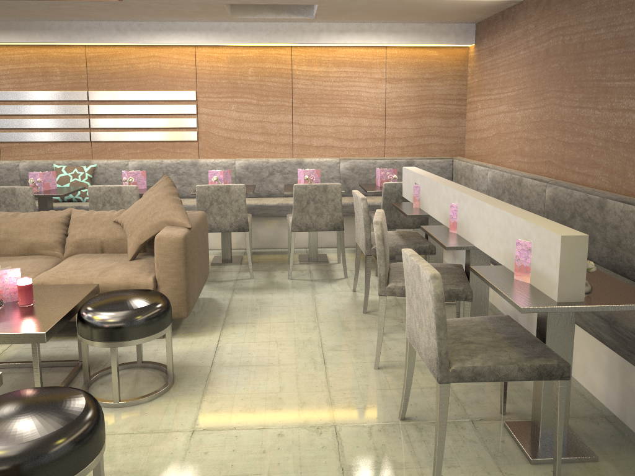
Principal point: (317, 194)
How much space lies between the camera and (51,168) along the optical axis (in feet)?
17.7

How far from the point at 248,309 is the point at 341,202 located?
113 centimetres

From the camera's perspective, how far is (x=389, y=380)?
267cm

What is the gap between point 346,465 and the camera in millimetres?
2029

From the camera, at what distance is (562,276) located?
1.84m

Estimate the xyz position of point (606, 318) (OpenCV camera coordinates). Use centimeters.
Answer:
(120, 51, 228)

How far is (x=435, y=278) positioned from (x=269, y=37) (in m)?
4.04

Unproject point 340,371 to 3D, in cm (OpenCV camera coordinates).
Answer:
(12, 89, 277)

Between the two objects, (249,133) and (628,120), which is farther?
(249,133)

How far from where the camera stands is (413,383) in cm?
264

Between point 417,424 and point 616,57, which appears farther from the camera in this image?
point 616,57

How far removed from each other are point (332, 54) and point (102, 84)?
2.34m

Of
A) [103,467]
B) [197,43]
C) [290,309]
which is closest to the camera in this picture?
[103,467]

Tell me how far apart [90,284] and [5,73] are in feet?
11.8

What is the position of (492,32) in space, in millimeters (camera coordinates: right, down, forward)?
(1595, -1484, 5008)

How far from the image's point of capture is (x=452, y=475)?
1.97 metres

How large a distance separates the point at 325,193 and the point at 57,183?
2.78 metres

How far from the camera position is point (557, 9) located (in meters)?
3.81

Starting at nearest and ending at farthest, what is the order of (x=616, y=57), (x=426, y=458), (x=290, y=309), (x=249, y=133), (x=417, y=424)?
(x=426, y=458), (x=417, y=424), (x=616, y=57), (x=290, y=309), (x=249, y=133)

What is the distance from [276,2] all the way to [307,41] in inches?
39.2

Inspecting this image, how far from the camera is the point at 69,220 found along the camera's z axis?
364 cm

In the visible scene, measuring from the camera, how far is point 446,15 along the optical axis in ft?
16.3

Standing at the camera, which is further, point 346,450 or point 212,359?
point 212,359
